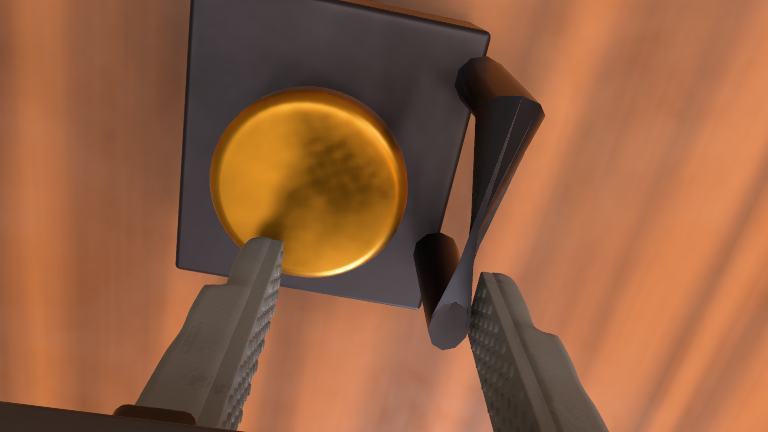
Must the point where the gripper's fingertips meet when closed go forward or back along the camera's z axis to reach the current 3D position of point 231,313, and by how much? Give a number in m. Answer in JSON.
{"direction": "back", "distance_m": 0.045}

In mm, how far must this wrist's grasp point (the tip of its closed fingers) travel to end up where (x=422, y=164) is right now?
44

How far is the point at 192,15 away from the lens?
0.542ft

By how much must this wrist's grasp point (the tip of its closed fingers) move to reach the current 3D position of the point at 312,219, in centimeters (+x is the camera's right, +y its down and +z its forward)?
(-1.8, -1.9, -0.6)

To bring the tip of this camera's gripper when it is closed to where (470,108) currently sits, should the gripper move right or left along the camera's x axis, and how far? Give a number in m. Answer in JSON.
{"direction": "right", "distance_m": 0.025}

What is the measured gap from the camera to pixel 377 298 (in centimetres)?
20.3

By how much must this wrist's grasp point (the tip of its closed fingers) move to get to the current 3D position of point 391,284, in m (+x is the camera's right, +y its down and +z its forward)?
(0.004, 0.004, 0.037)

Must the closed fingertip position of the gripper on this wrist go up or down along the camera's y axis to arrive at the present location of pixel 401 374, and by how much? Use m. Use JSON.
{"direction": "down", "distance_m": 0.055}

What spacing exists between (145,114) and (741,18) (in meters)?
0.225

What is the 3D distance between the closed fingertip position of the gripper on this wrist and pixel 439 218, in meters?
0.039

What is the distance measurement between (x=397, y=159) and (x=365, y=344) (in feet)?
0.430

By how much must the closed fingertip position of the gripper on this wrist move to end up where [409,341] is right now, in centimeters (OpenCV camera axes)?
(1.4, 3.8, 9.4)

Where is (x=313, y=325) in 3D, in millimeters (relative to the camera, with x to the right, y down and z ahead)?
(-32, 50, 255)

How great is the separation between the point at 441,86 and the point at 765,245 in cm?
16.7

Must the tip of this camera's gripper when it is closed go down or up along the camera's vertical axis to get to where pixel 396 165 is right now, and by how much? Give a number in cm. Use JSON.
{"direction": "up", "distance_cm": 3.4}

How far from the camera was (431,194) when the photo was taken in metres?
0.187

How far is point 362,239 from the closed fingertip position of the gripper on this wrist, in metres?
0.015

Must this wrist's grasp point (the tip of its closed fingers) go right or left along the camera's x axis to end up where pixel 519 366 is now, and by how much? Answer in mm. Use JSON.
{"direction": "right", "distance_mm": 31}

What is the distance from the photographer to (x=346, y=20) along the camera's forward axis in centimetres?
16.5

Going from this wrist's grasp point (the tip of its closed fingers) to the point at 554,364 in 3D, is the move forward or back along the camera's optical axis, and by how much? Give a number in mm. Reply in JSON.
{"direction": "back", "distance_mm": 41}
